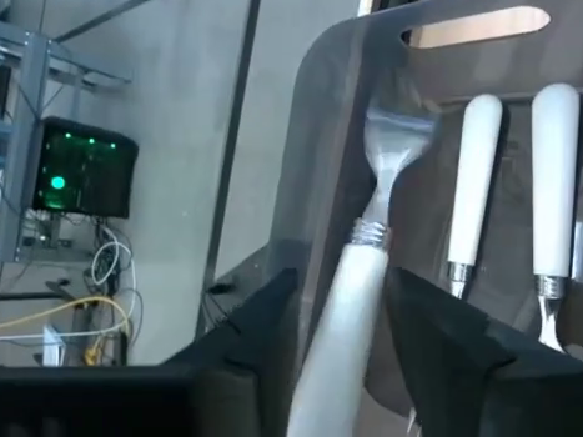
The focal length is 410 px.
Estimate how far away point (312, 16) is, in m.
1.482
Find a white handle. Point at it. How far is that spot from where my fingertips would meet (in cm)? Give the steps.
Where the fingertips would meet: pixel (343, 286), depth ≈ 11.0 cm
White handle: pixel (556, 104), depth ≈ 17.2 cm
Forward = object depth − fingertip depth = 17.2 − 11.0 = 6.2 cm
Right of the fingertips ≈ 9.7 cm
Down from the fingertips ≈ -6.7 cm
Distance = √(forward² + right² + down²) = √(6.2² + 9.7² + (-6.7)²) = 13.3 cm
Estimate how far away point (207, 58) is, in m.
1.926
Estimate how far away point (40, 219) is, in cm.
230.5
